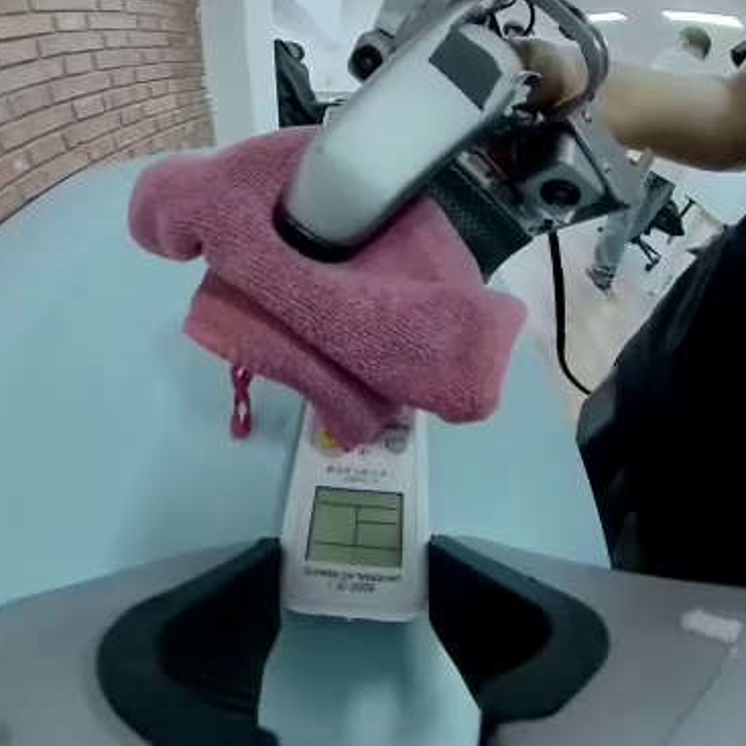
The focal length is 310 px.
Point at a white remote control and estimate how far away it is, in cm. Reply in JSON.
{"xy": [354, 537], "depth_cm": 7.1}
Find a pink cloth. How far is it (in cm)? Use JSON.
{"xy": [381, 332], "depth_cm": 8.7}
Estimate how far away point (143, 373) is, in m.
0.14
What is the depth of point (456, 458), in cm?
12.3
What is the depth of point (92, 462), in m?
0.11
